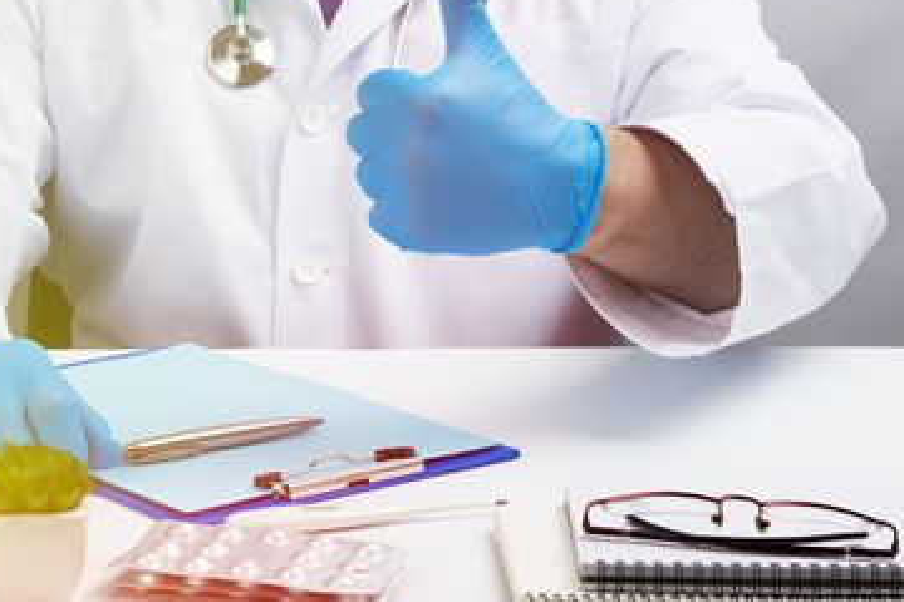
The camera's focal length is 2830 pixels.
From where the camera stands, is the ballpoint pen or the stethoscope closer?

the ballpoint pen

